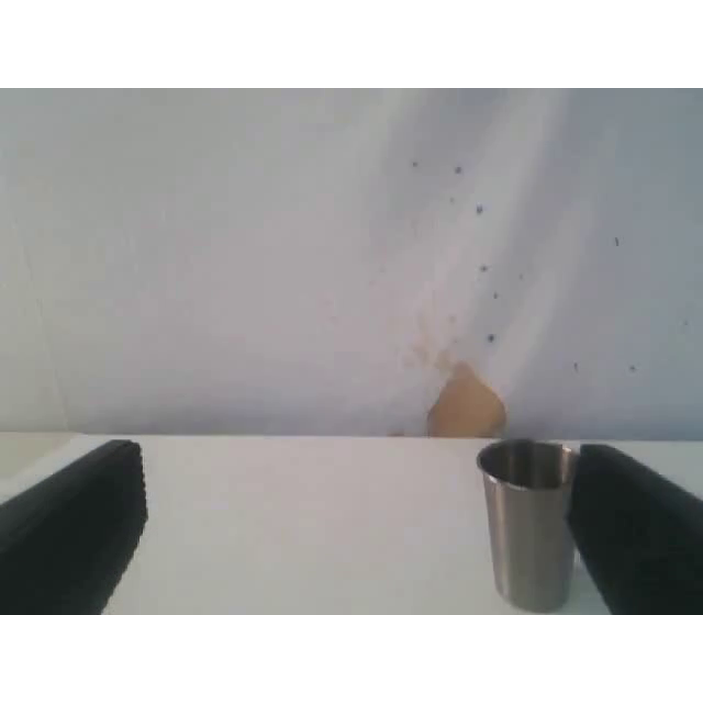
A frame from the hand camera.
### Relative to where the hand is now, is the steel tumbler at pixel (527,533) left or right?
right

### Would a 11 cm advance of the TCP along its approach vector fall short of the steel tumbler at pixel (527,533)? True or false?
true

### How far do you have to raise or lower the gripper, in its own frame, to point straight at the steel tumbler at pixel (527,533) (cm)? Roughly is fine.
23 down

